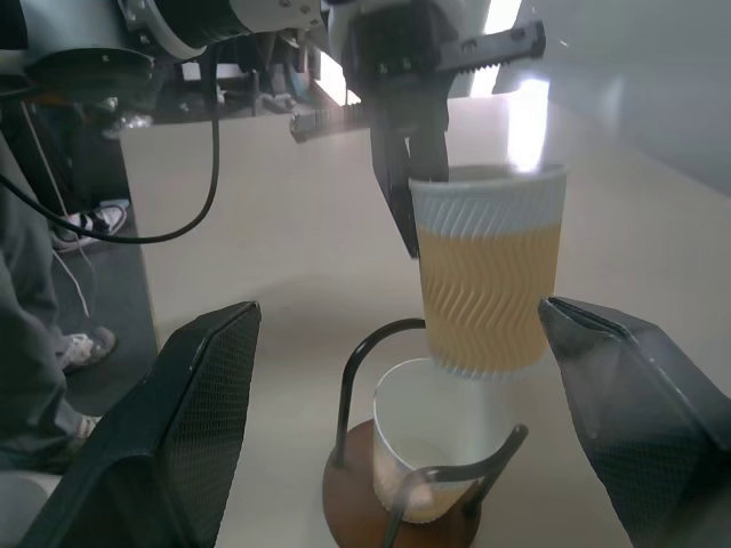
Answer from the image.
Query: What's the as-the-crow-flies distance from the spot at pixel (x=513, y=356) to the spot at pixel (x=233, y=284)?
[A] 50 cm [B] 29 cm
Result: B
Query: How far away does the spot at pixel (x=649, y=483) sit from the point where this was shot?
[A] 7 cm [B] 4 cm
Result: A
Query: Give me the direct distance from the spot at pixel (x=122, y=62) to the spot at pixel (x=496, y=343).
[A] 50 cm [B] 98 cm [C] 26 cm
Result: C
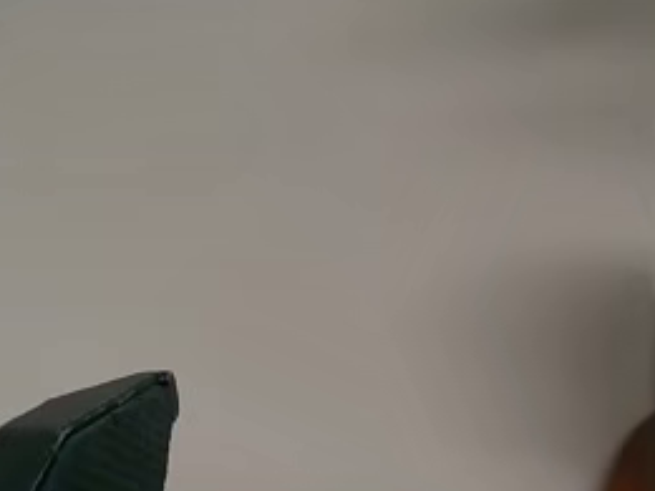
Query: What's the as-the-crow-flies distance from the spot at pixel (x=507, y=487) to the spot at pixel (x=107, y=394)?
[A] 14 cm [B] 20 cm
Result: B
Query: How far away does the spot at pixel (x=107, y=394) sit from the point where this was shot?
[A] 5 cm [B] 9 cm
Result: B
Query: Give me the direct distance from the spot at pixel (x=147, y=434) to the spot at pixel (x=542, y=462).
[A] 38 cm [B] 11 cm [C] 21 cm
Result: C
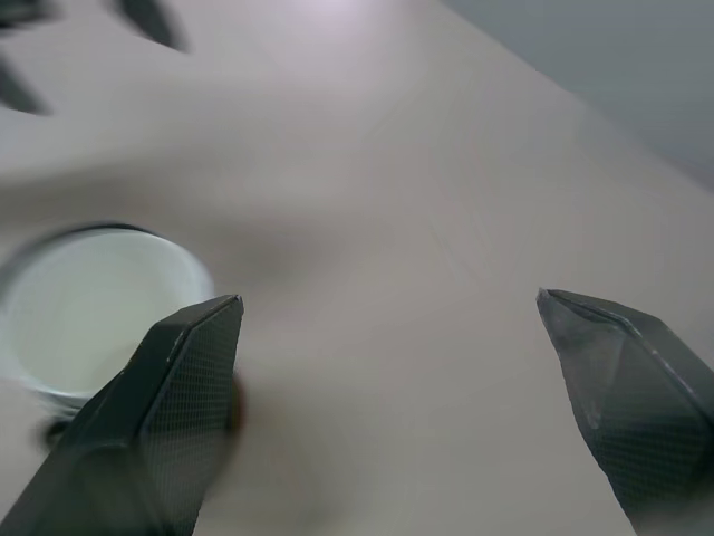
Query: What's the as-the-crow-flies distance from the spot at pixel (x=194, y=505) to the spot at pixel (x=560, y=326)?
[A] 8 cm [B] 4 cm
Result: A
Query: How far away does the spot at pixel (x=132, y=398) sit from the point where this was shot?
[A] 4 cm [B] 6 cm
Result: B
Query: Give me the direct distance from the spot at pixel (x=619, y=314) to the spot at pixel (x=608, y=474).
[A] 3 cm [B] 1 cm
Result: A
